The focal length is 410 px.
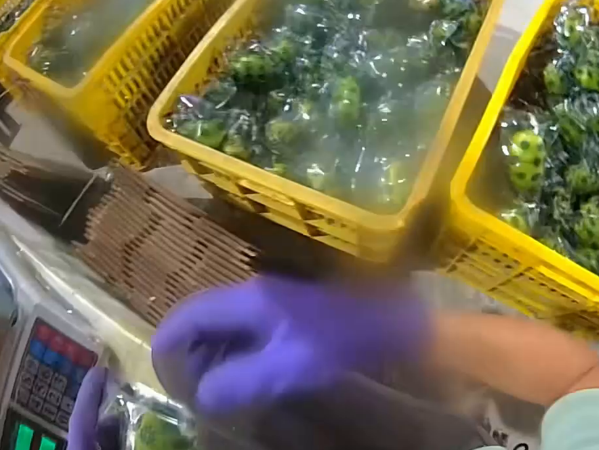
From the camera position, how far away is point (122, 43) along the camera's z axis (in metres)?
0.616

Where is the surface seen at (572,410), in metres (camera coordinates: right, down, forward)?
(0.173, 0.130, 0.205)

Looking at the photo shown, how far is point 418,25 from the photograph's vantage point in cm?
68.3

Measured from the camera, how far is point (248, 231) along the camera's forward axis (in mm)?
833

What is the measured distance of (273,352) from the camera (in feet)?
0.702

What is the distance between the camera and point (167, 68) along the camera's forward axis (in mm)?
775

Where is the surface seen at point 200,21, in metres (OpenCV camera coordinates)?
(-0.244, -0.427, 0.788)

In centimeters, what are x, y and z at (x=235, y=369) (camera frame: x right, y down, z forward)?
(-3.9, 7.8, 21.3)

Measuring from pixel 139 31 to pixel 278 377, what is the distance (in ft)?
2.203

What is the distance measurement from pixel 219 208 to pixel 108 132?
28.0 centimetres

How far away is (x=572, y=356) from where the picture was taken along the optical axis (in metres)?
0.253

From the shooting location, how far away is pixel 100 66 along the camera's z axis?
0.609 m

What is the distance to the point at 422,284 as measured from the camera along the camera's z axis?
0.709 meters

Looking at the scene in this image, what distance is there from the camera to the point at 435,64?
0.666 meters
